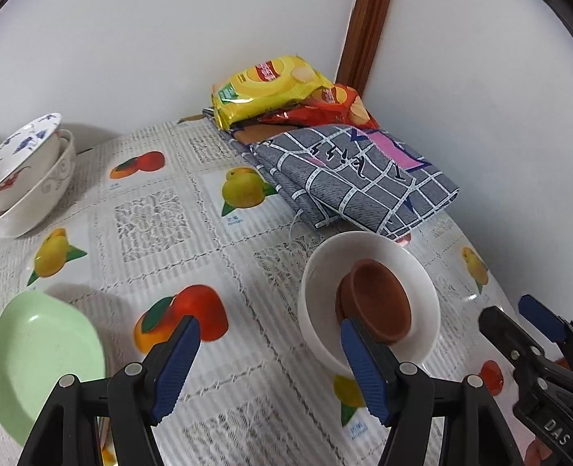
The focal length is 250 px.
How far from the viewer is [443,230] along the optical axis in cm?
31.8

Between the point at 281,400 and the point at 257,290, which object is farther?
the point at 257,290

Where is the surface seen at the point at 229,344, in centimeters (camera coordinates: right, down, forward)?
(-4.5, 8.9, 18.3)

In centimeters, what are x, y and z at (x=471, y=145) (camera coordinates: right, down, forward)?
(35.8, -17.7, 36.3)

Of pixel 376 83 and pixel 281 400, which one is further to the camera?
pixel 376 83

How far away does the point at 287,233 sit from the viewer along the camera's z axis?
0.262m

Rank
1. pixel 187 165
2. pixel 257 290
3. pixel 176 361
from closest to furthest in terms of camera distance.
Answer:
pixel 176 361 → pixel 257 290 → pixel 187 165

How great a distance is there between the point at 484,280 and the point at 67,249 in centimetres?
53.1

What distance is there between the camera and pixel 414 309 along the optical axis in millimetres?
187

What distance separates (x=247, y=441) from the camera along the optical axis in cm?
13.6

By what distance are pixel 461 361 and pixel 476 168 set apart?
0.363 meters

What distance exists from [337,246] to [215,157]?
223mm

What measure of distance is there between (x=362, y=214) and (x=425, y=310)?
0.334 feet

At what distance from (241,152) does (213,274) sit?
0.190 m

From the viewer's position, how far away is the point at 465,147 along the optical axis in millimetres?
377

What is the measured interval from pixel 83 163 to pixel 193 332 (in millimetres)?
371

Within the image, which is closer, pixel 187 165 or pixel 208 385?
pixel 208 385

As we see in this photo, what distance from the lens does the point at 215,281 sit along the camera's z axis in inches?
8.40

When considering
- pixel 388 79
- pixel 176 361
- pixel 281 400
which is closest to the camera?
pixel 176 361

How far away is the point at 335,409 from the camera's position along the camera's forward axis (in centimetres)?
16.2

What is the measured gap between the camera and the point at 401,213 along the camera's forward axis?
0.293m

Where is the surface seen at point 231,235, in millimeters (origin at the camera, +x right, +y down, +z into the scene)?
(-56, 2, 250)

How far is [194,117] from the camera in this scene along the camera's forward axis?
39.8cm
